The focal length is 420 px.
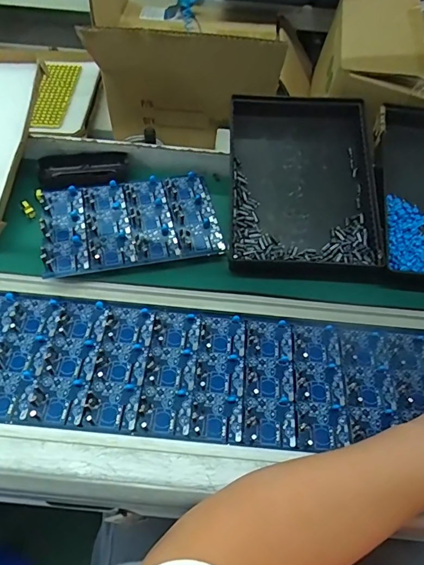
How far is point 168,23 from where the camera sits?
75.8 cm

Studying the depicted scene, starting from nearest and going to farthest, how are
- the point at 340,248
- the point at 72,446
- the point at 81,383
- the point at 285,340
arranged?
the point at 72,446, the point at 81,383, the point at 285,340, the point at 340,248

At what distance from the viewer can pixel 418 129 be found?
587 mm

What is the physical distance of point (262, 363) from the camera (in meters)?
0.427

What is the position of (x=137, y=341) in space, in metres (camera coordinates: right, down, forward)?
(-0.077, 0.061, 0.433)

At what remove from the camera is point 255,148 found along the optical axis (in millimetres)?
534

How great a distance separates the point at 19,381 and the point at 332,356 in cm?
31.1

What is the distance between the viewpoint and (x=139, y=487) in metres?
0.342

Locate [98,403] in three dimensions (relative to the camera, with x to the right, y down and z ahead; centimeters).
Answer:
(-10.6, 11.3, 39.1)

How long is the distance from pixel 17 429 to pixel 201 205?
0.314 meters

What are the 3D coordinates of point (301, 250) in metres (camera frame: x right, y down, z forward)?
(0.104, -0.038, 0.491)

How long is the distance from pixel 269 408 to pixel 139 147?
0.358 m

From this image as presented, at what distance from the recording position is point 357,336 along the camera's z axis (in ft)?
1.484

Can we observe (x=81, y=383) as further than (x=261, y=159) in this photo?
No

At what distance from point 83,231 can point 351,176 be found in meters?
0.339

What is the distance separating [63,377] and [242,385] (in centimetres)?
17.3

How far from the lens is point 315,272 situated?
467 millimetres

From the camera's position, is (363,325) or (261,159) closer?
(363,325)

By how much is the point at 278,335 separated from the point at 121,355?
0.164 metres

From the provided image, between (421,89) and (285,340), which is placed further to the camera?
(421,89)

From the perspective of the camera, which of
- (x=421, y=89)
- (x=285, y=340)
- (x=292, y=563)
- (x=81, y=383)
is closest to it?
(x=292, y=563)

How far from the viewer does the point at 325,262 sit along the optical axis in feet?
1.572

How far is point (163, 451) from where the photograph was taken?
0.361 meters
